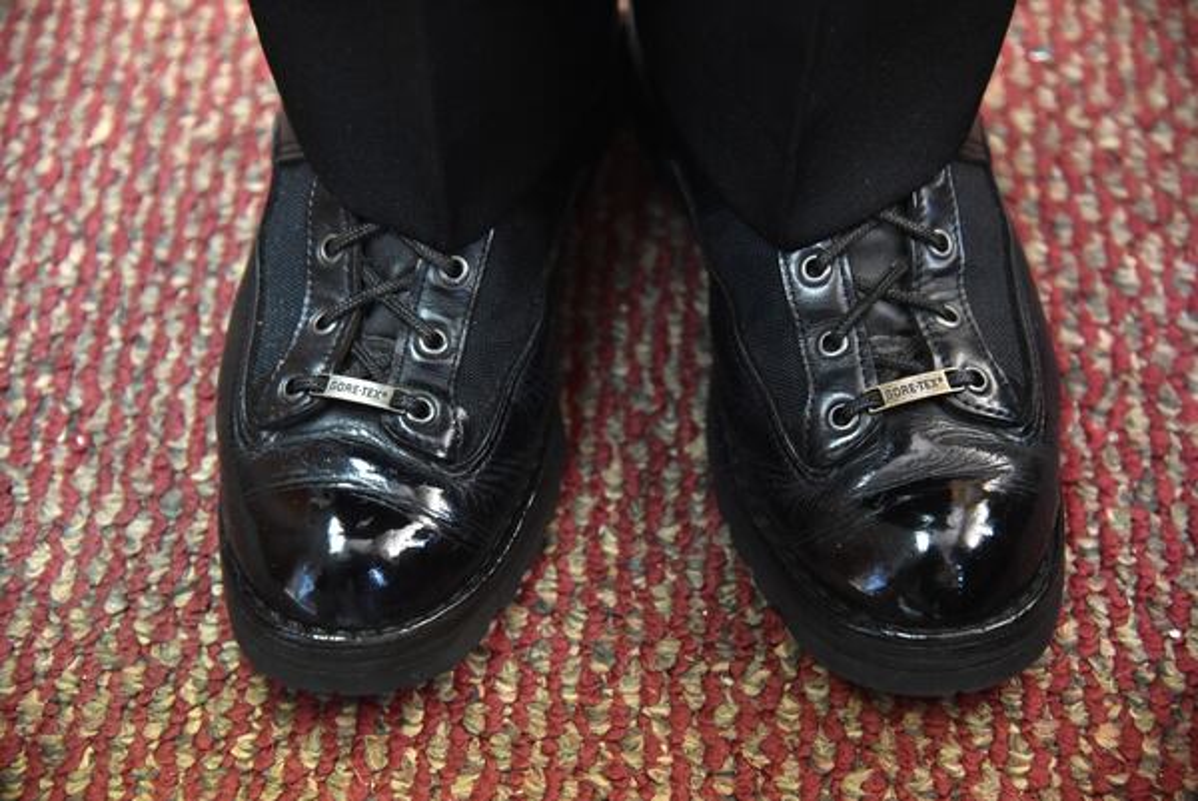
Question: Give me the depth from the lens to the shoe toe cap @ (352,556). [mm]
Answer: 699 mm

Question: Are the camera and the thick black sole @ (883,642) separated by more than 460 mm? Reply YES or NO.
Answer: YES

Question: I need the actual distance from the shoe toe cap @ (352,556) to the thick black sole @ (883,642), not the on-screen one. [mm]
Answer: 181 mm

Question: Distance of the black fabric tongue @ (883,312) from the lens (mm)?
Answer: 736 mm

